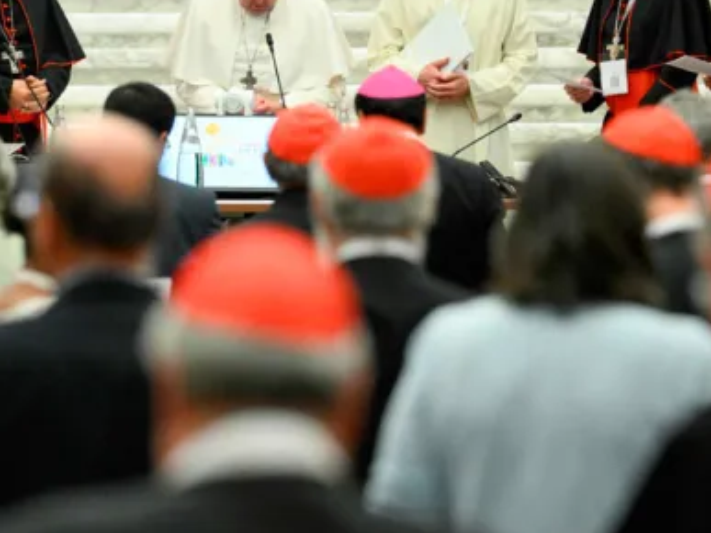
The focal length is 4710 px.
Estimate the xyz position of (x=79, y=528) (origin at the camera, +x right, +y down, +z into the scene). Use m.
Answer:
(-0.27, 0.25, 4.55)

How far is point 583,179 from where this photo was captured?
719 cm

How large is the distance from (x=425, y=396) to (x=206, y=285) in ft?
7.81

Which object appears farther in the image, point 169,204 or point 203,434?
point 169,204

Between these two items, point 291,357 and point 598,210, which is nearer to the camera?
point 291,357

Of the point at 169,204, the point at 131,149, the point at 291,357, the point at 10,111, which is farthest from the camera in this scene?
the point at 10,111

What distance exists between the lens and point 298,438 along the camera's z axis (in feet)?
15.2

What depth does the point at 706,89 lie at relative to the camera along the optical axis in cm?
1968

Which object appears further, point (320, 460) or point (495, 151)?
point (495, 151)

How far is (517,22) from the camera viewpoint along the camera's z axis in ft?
69.3

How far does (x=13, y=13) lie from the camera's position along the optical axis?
1978 cm

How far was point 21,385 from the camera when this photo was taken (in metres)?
6.66

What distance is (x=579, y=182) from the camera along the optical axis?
7.18 meters

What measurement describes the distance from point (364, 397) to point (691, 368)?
1.74 m

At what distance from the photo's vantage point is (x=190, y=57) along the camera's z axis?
20.5 m

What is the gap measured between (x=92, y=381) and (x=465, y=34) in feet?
42.3

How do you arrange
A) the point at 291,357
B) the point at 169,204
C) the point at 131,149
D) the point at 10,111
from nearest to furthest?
the point at 291,357
the point at 131,149
the point at 169,204
the point at 10,111

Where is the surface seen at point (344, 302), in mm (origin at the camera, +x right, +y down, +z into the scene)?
(-11, 37, 4853)

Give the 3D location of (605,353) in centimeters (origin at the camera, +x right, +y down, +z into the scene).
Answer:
(37, 13, 701)

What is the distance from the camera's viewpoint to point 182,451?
15.2 feet

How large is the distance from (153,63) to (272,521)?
77.3 feet

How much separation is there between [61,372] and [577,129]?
21071 mm

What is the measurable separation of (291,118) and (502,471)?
5.10m
